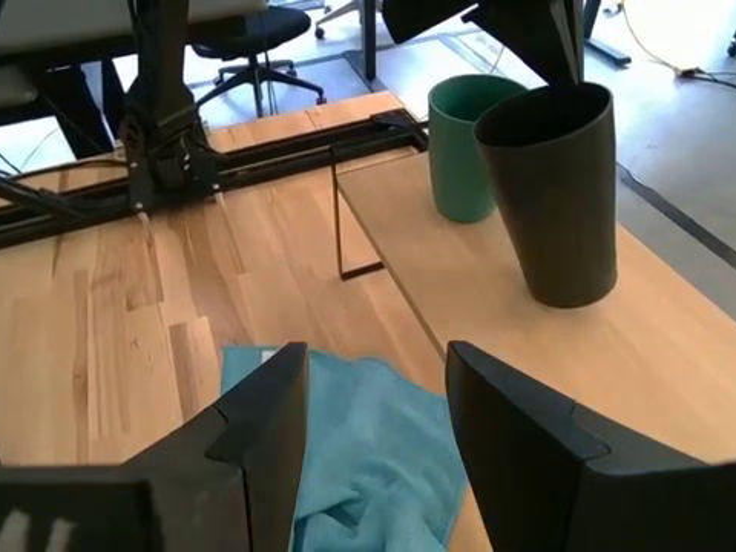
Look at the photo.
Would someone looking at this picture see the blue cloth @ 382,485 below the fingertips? Yes.
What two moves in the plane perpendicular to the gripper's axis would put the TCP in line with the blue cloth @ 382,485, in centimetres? Right 2.7 centimetres, down 24.9 centimetres.
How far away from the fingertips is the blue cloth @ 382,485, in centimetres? 34.1 centimetres.
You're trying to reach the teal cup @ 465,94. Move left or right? Right.
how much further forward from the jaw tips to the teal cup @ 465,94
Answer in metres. 0.344 metres.
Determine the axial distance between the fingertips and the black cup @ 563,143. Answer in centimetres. 17.8 centimetres.
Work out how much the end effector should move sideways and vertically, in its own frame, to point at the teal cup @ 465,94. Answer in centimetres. Right 9.5 centimetres, up 5.4 centimetres.
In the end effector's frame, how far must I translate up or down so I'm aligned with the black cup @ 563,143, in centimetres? Up 3.0 centimetres.
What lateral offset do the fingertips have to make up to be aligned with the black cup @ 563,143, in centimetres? Right 11.0 centimetres.
